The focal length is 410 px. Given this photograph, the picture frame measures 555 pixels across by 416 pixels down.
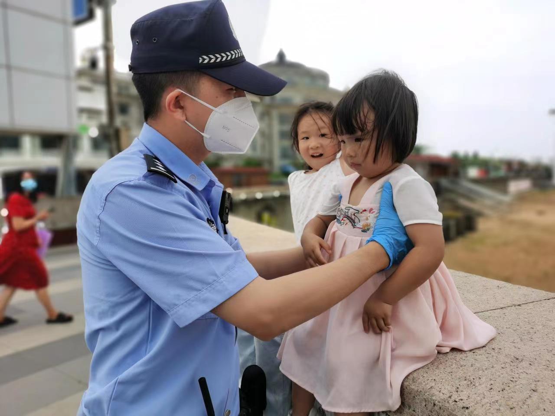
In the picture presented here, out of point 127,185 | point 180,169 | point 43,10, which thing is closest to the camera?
point 127,185

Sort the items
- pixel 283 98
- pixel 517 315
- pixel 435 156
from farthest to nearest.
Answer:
pixel 283 98
pixel 435 156
pixel 517 315

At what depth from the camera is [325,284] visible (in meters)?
1.07

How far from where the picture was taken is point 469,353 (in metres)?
1.33

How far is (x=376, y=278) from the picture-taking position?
1.31 meters

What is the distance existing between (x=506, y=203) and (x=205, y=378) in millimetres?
42671

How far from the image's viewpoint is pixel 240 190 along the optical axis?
54.8ft

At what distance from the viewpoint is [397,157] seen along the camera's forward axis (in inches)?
52.0

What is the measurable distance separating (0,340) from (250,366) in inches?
161

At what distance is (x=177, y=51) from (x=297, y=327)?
39.1 inches

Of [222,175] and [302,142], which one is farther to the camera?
[222,175]

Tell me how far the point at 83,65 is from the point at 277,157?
68.3ft

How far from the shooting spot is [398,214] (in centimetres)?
122

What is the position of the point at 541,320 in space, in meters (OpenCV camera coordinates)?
(1.01, 0.43, 1.59)

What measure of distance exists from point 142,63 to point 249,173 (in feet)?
72.5

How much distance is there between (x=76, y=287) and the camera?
6.53m

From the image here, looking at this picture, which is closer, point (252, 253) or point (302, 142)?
point (252, 253)

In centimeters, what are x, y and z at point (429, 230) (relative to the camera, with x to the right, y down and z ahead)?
(43, 6, 117)

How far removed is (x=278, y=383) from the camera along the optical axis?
1887mm

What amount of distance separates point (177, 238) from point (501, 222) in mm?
37679

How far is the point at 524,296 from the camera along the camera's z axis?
1.92 meters

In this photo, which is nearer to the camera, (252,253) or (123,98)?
(252,253)

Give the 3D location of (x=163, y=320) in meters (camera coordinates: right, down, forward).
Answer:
(-0.31, 0.31, 1.12)
